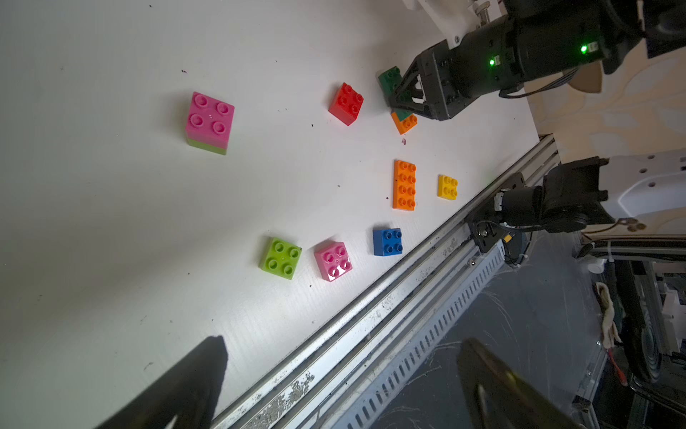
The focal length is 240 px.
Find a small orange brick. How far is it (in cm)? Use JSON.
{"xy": [403, 172], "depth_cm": 33.2}
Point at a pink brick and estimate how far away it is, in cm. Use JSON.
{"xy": [210, 115], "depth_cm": 19.8}
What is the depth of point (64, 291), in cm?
17.6
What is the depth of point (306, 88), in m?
0.280
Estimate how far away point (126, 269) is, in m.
0.193
